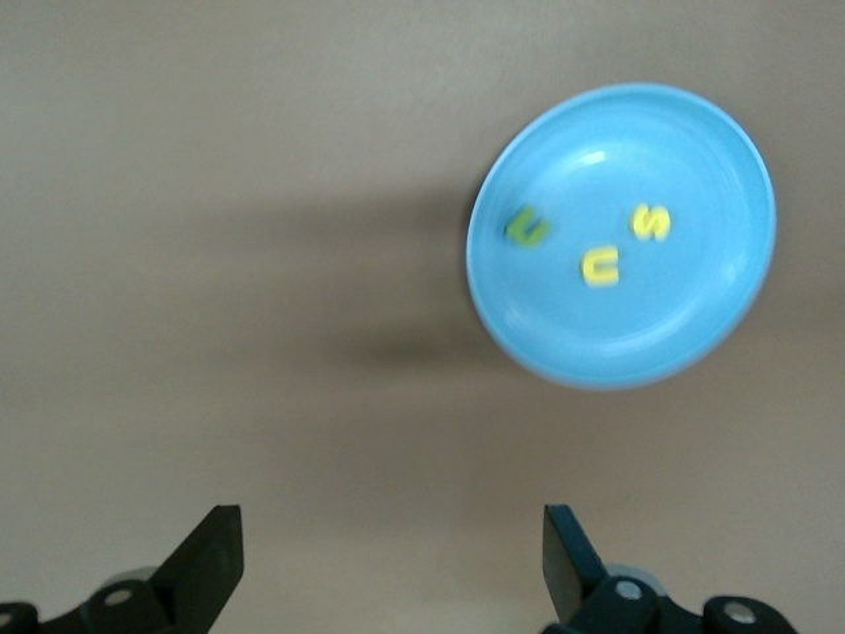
Query: To pick up the blue plate, how wide is it across? (in cm)
Result: 19.7
Query: What's the camera's distance to the blue plate? (in cm)
Result: 36.1
